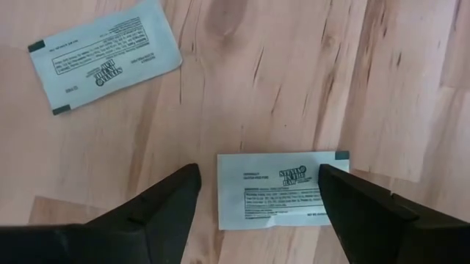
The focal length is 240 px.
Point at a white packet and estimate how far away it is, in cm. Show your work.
Pixel: (113, 52)
Edge pixels: (41, 80), (170, 30)
Apparent span = √((170 - 41)² + (80 - 30)²) = 138 px
Actual span ≈ 6.0 cm
Depth = focal length · actual span / apparent span = 240 · 6.0 / 138 = 10.4 cm
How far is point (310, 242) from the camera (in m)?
0.11
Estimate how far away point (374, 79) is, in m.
0.11
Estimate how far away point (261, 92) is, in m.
0.11
